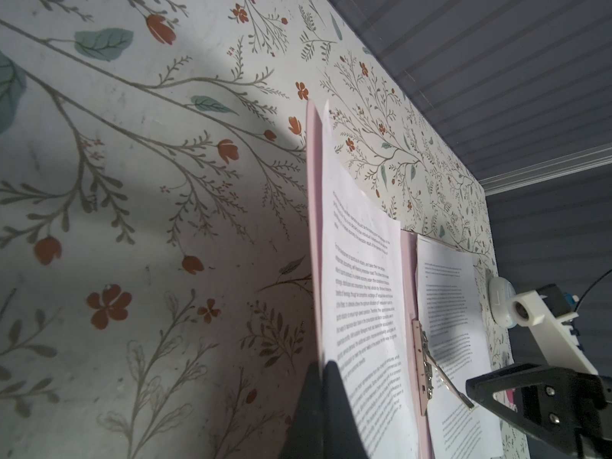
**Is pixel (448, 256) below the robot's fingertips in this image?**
no

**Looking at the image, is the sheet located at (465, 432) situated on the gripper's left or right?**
right

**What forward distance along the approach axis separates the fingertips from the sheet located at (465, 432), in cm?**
12.8 centimetres

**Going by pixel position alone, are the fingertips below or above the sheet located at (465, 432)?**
above

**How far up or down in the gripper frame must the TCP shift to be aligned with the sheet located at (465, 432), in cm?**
down by 29.0 centimetres

